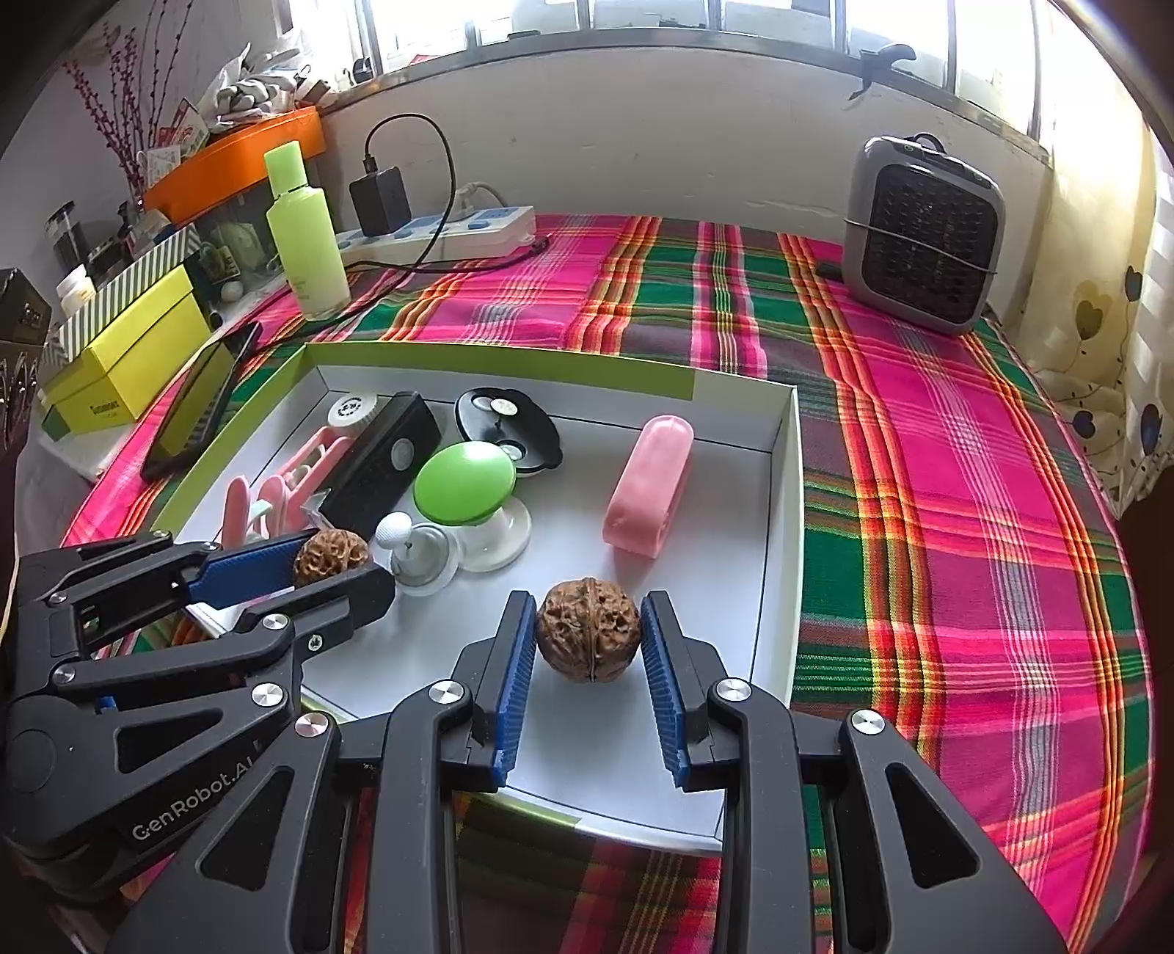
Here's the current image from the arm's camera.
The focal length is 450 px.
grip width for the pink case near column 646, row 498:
1.9 cm
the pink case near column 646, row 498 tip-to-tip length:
4.8 cm
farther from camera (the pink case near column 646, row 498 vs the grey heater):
the grey heater
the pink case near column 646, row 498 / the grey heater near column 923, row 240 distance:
27.2 cm
